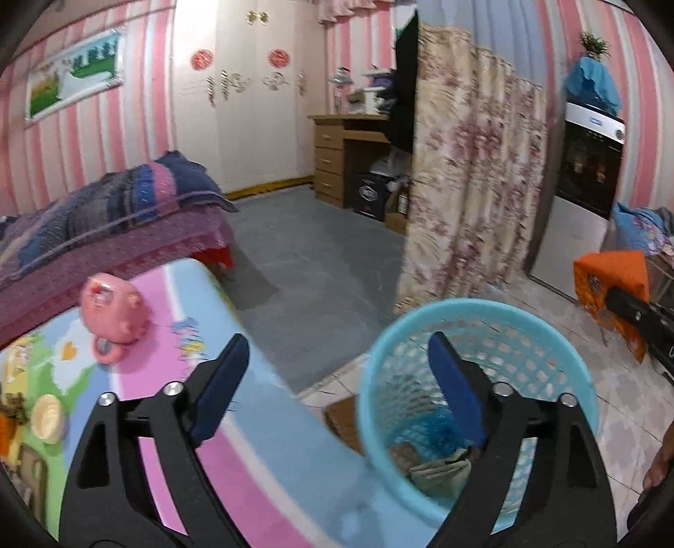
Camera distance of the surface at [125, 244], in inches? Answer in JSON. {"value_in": 28.7}
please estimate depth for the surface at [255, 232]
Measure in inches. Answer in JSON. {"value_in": 65.5}
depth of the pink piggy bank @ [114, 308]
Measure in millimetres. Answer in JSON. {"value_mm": 196}
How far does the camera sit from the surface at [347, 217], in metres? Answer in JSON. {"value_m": 1.860}
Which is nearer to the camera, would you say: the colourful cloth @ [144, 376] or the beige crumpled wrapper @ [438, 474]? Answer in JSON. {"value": "colourful cloth"}
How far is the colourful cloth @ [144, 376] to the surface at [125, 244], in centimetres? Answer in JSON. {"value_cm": 82.3}
